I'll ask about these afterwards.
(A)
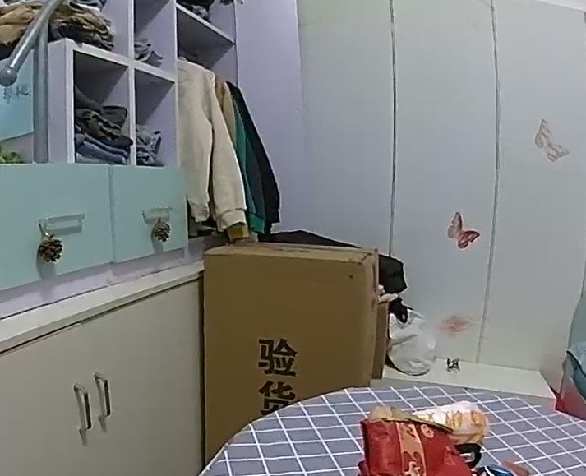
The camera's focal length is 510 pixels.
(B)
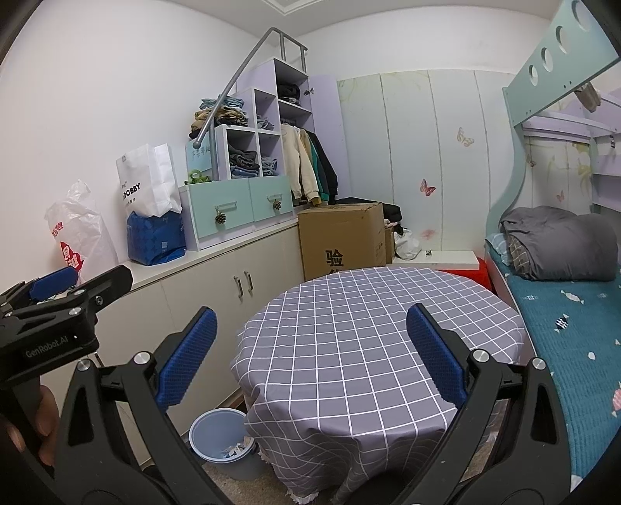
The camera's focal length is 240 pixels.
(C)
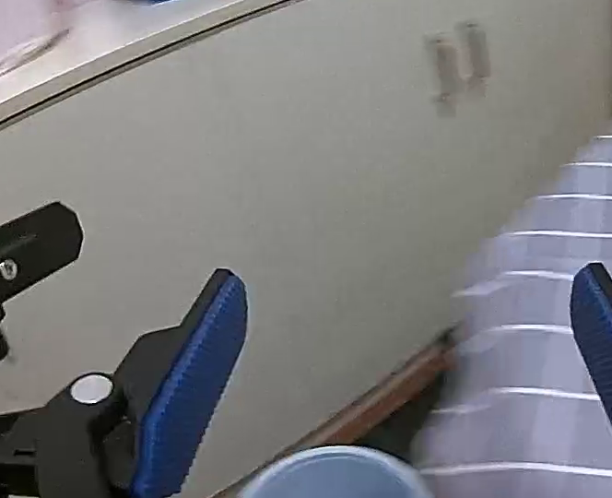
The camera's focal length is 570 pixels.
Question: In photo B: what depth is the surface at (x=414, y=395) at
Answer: 9.9 inches.

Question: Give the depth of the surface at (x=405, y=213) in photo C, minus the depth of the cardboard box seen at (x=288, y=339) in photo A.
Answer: -18.0 inches.

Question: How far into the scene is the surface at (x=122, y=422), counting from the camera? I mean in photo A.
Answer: 40.3 inches.

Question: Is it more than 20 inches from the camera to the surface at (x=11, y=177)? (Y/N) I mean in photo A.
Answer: Y.

